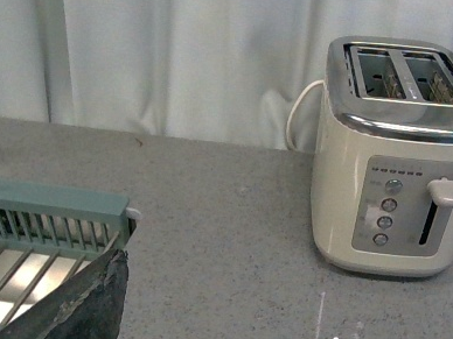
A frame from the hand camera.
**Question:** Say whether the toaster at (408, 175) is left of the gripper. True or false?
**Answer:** false

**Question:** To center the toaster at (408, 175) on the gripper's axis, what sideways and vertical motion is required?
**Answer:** Right: 0.106m and down: 0.129m.

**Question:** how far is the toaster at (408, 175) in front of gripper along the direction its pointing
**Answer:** About 0.269m.

